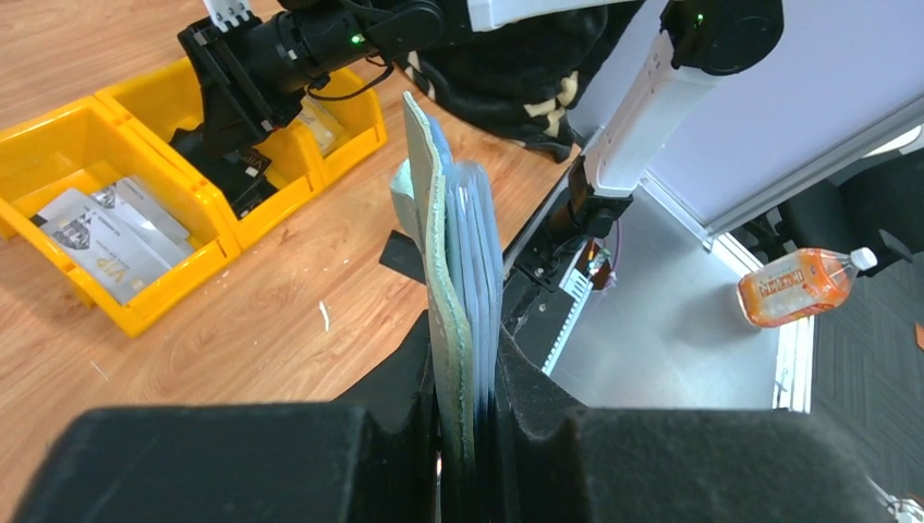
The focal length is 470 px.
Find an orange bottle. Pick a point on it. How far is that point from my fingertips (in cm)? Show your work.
Where the fingertips would meet: pixel (468, 325), depth ≈ 14.9 cm
Orange bottle: pixel (793, 289), depth ≈ 76.5 cm
Ahead = object depth - fingertip depth = 76.5 - 14.9 = 61.6 cm
Right of the fingertips ≈ 53.2 cm
Down from the fingertips ≈ 1.9 cm
Straight-line distance = √(ahead² + right² + down²) = √(61.6² + 53.2² + 1.9²) = 81.4 cm
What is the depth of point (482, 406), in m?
0.10
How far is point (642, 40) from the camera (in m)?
0.77
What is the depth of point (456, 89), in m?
0.71
